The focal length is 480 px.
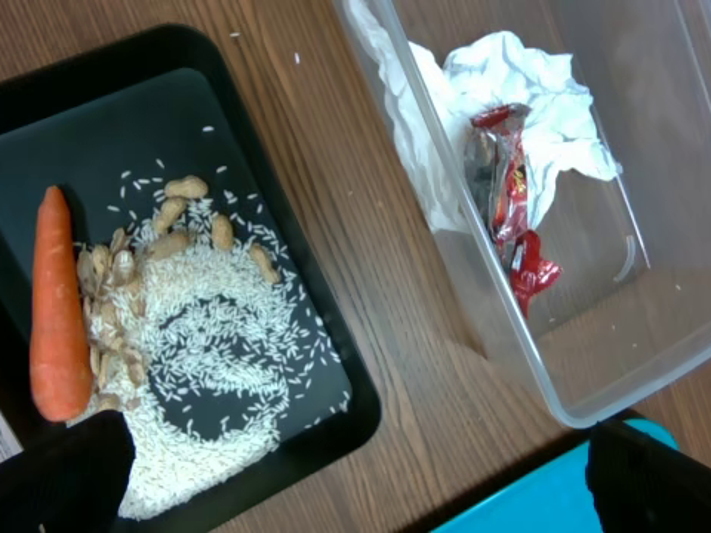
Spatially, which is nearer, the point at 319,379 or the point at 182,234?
the point at 182,234

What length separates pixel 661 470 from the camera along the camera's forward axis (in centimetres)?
7.3

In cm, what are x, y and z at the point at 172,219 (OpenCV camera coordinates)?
(-11.3, -2.9, 29.9)

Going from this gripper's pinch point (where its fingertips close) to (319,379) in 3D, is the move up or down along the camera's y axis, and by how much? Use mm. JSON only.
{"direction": "down", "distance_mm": 43}

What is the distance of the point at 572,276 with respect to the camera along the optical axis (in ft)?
1.23

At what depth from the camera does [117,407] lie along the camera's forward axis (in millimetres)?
298

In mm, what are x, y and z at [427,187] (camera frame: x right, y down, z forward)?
(49, -54, 326)

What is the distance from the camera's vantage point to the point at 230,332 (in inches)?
12.37

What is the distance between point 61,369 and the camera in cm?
27.0

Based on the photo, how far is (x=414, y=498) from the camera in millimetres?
353

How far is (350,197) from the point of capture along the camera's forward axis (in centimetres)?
33.0

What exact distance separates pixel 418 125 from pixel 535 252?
0.356ft

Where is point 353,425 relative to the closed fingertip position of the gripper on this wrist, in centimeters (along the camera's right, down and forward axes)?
(-0.2, 7.3, 22.8)

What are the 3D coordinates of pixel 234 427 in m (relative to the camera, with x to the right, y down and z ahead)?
(-0.080, 0.106, 0.318)

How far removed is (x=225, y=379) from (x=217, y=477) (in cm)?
6.5

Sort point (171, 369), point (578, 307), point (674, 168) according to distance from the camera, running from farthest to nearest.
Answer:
1. point (578, 307)
2. point (674, 168)
3. point (171, 369)

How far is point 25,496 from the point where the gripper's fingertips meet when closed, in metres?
0.05

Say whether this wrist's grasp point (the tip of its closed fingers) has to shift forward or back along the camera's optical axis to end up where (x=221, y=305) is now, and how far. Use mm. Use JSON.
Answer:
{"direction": "forward", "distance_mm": 217}

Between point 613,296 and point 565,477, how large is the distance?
15.0 cm

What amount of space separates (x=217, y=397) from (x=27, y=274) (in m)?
0.14

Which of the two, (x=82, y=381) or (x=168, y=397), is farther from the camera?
(x=168, y=397)

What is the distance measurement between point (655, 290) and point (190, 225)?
365 millimetres

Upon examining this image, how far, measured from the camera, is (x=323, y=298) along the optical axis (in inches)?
12.66

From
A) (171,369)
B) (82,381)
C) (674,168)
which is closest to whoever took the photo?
(82,381)

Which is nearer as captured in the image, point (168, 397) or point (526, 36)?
point (168, 397)

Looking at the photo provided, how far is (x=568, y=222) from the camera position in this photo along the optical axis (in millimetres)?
370

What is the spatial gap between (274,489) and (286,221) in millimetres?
170
